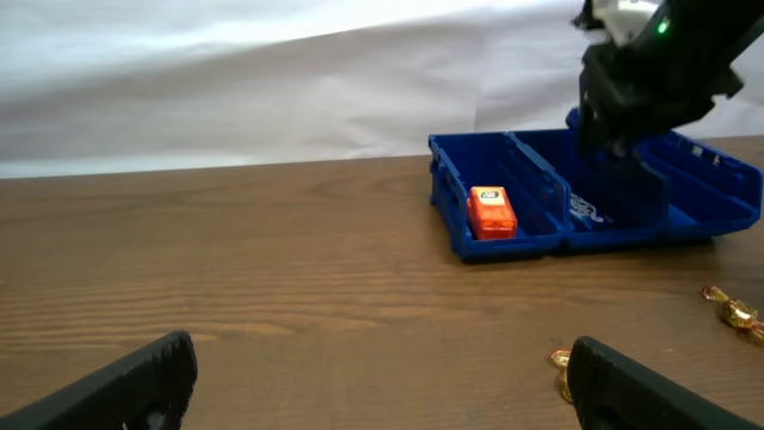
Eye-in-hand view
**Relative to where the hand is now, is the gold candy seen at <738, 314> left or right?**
Right

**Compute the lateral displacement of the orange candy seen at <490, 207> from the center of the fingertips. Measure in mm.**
Right 99 mm

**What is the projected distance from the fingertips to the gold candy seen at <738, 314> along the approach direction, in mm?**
188 mm

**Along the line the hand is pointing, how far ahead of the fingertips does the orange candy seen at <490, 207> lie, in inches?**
11 in

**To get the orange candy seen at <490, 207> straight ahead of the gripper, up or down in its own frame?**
Down

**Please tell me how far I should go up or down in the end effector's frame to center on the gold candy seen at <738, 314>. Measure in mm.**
Down 134 mm

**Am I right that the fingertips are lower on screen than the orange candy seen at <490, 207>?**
Yes

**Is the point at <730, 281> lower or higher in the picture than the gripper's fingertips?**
Higher

